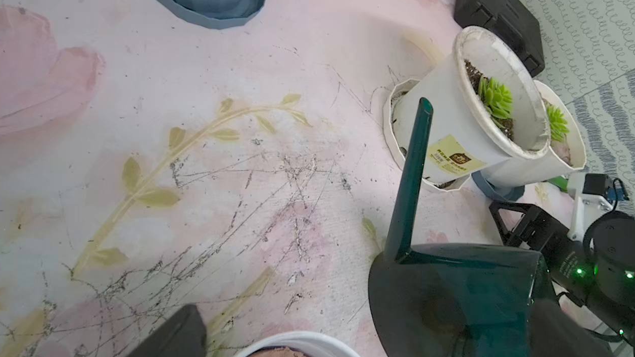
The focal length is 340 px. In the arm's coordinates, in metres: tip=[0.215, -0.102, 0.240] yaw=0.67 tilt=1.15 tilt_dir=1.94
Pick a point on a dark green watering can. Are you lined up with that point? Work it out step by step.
Dark green watering can: at (452, 296)
Spot straight below the gripper: (249, 344)
Gap right in the image ≈ 0.177 m
Gap up in the image ≈ 0.040 m
Image right, in the arm's axes = (cos(yaw), sin(yaw)) = (cos(0.67), sin(0.67)) = (0.784, 0.621)
Image up, in the arm's axes = (-sin(yaw), cos(yaw)) = (-0.621, 0.784)
Move = gap right × image right + gap up × image up = 0.177 × (0.784, 0.621) + 0.040 × (-0.621, 0.784) = (0.114, 0.141) m
New position = tip + move = (0.215, -0.102) + (0.114, 0.141) = (0.329, 0.039) m
Length of the move = √(0.114² + 0.141²) = 0.181 m
Lined up (within 0.02 m)? 0.181 ≥ 0.02, so no
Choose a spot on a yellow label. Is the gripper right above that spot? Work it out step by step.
Yellow label: at (449, 155)
Spot straight below the gripper: (249, 344)
Gap right in the image ≈ 0.222 m
Gap up in the image ≈ 0.194 m
Image right, in the arm's axes = (cos(yaw), sin(yaw)) = (cos(0.67), sin(0.67)) = (0.784, 0.621)
Image up, in the arm's axes = (-sin(yaw), cos(yaw)) = (-0.621, 0.784)
Move = gap right × image right + gap up × image up = 0.222 × (0.784, 0.621) + 0.194 × (-0.621, 0.784) = (0.054, 0.290) m
New position = tip + move = (0.215, -0.102) + (0.054, 0.290) = (0.269, 0.188) m
Length of the move = √(0.054² + 0.290²) = 0.295 m
Lined up (within 0.02 m)? 0.295 ≥ 0.02, so no
